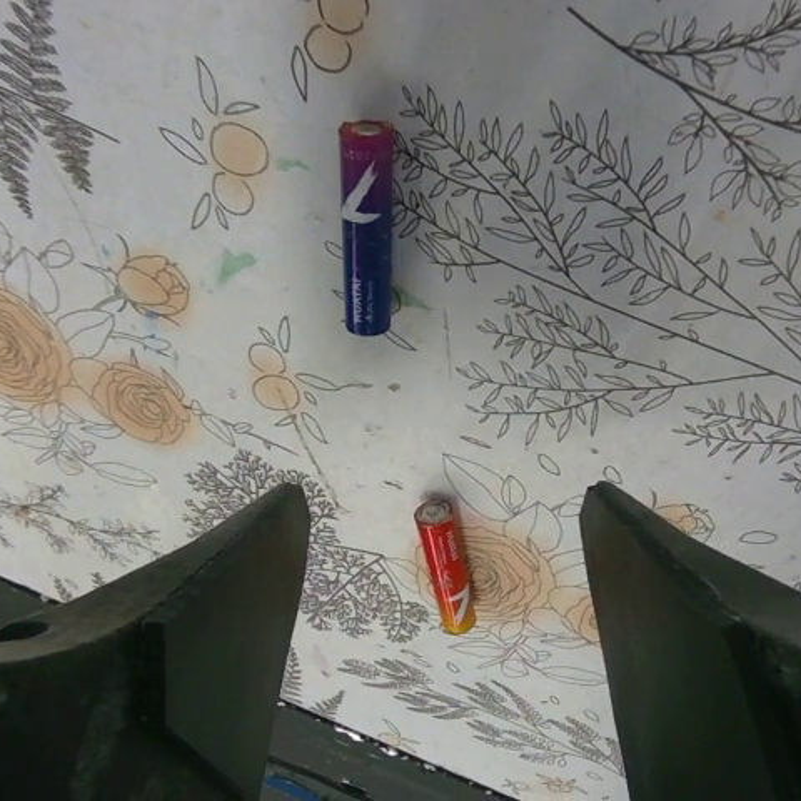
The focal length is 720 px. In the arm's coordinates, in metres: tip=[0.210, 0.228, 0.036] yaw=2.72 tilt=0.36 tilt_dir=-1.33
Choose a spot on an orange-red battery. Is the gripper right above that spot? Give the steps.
Orange-red battery: pixel (443, 546)
Going straight down, the gripper lands at: (473, 413)
Error right in the image ≈ -0.006 m
Error up in the image ≈ -0.037 m
Image right, in the arm's axes = (cos(yaw), sin(yaw)) = (cos(2.72), sin(2.72)) = (-0.912, 0.409)
Image up, in the arm's axes = (-sin(yaw), cos(yaw)) = (-0.409, -0.912)
Move = error right · image right + error up · image up = -0.006 · (-0.912, 0.409) + (-0.037) · (-0.409, -0.912) = (0.021, 0.031) m
Target = tip + move = (0.210, 0.228) + (0.021, 0.031) = (0.231, 0.259) m
Distance to move = √(0.021² + 0.031²) = 0.037 m
Lined up (within 0.02 m)? 0.037 ≥ 0.02, so no
